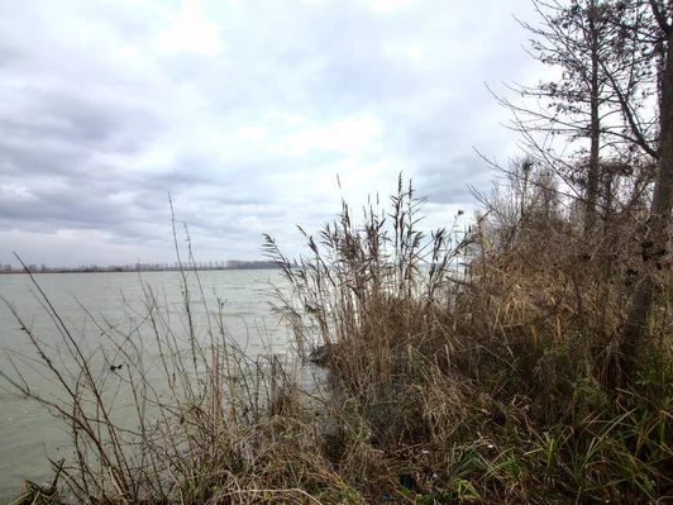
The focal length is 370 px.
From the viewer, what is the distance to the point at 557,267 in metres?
2.94

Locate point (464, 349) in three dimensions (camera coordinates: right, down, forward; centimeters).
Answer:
(112, 85, 322)

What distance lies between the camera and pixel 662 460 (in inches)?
75.8

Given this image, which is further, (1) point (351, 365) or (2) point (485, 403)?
(1) point (351, 365)

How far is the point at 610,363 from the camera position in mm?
2588

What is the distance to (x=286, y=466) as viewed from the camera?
2393 mm

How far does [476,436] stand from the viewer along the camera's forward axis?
257 centimetres

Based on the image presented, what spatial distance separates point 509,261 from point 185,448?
358 cm

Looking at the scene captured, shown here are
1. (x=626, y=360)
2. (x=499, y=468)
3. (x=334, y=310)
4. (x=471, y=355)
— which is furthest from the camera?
(x=334, y=310)

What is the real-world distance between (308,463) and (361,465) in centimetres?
37

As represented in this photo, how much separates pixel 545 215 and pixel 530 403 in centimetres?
178

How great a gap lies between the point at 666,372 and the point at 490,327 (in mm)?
1215

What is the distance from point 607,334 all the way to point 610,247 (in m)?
0.63

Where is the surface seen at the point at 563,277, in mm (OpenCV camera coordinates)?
(1893, 213, 3078)

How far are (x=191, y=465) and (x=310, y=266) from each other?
2143mm

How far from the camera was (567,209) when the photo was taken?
3.84 meters

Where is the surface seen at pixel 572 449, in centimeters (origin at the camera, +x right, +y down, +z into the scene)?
(145, 121, 227)

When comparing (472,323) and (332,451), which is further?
(472,323)

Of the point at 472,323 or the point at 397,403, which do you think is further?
the point at 472,323

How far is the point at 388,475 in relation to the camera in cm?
227

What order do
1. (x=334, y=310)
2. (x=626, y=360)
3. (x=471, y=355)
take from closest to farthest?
(x=626, y=360) < (x=471, y=355) < (x=334, y=310)

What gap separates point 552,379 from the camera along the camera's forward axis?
263 cm

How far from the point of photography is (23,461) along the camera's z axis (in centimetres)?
346
